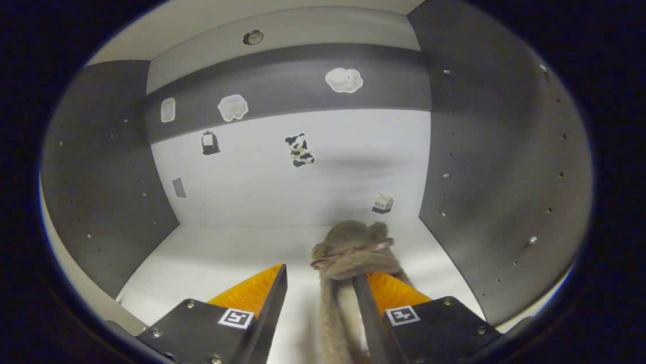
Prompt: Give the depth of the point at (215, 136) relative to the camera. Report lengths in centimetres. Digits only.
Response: 23.6

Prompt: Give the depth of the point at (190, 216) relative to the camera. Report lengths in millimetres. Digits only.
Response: 295

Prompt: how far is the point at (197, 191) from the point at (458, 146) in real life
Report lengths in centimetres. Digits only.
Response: 39.7

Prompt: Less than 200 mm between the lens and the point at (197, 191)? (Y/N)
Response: N

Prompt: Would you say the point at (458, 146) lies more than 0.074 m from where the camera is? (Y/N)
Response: Y

